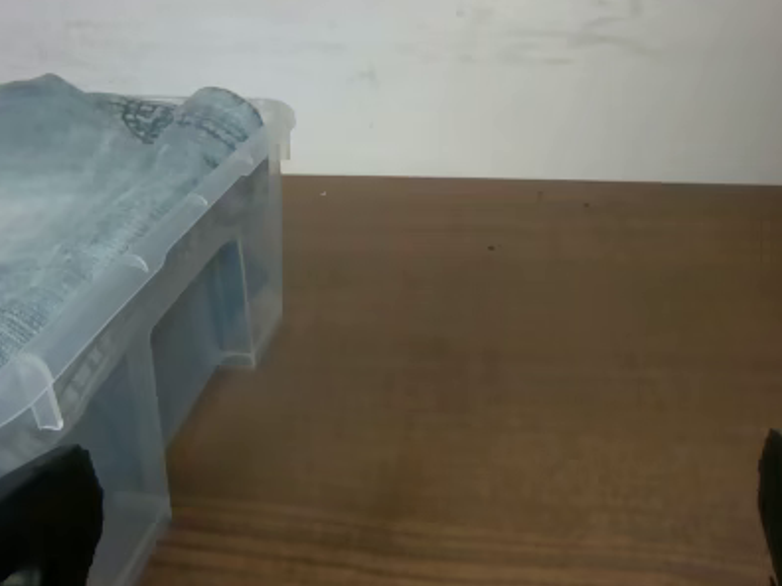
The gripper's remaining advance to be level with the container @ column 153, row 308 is 0.136 m.
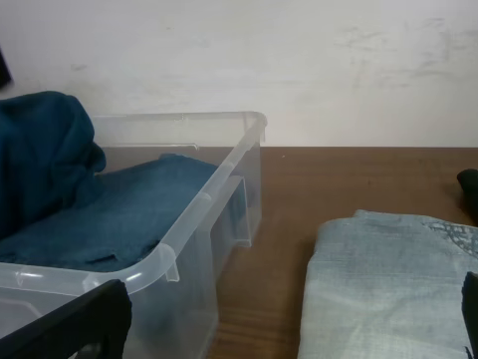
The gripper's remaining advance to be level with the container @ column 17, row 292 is 0.075 m.
